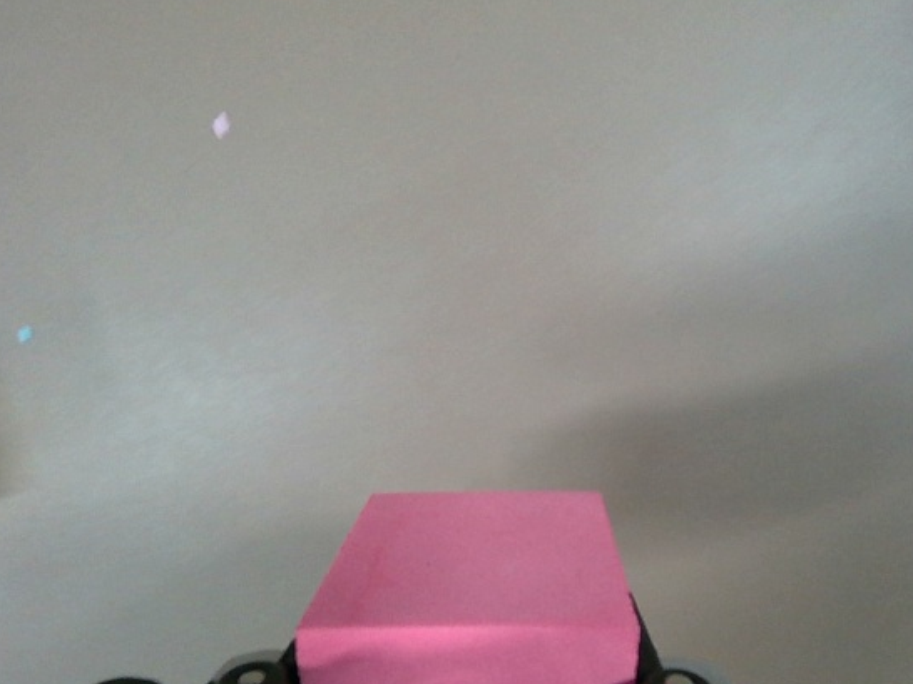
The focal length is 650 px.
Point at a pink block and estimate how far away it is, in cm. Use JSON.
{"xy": [470, 627], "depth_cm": 11.3}
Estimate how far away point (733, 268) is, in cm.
30.8
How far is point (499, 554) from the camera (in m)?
0.139
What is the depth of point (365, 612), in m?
0.117
